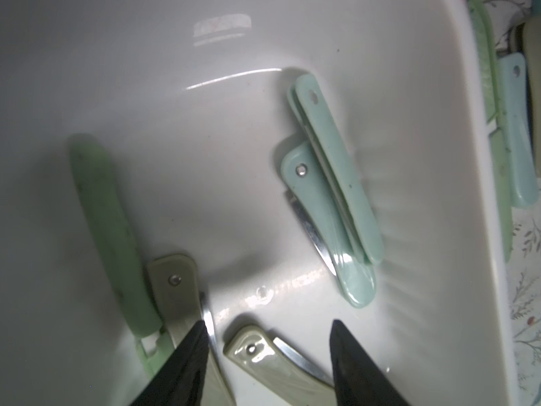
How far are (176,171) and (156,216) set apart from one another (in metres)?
0.023

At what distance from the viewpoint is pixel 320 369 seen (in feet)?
0.476

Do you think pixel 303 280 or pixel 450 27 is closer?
pixel 450 27

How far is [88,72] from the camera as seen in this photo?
0.321ft

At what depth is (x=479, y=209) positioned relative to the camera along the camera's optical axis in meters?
0.086

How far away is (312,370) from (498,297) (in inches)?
3.99

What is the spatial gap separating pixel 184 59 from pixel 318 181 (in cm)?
8.6

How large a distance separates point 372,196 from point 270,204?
0.198ft

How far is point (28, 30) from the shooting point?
0.092 m

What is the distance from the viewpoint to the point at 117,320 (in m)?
0.115

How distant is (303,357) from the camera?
5.52 inches

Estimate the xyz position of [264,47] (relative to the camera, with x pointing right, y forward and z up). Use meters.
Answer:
(-0.003, 0.113, 0.072)

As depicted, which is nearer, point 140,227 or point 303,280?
point 140,227

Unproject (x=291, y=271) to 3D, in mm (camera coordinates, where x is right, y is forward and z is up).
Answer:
(12, 134, -38)

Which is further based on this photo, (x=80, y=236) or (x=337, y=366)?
(x=80, y=236)

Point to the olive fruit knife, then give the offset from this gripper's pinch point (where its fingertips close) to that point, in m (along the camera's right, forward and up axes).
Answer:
(258,355), offset (-0.005, 0.034, -0.031)

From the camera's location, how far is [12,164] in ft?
0.315

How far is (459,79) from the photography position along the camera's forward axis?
0.250 feet
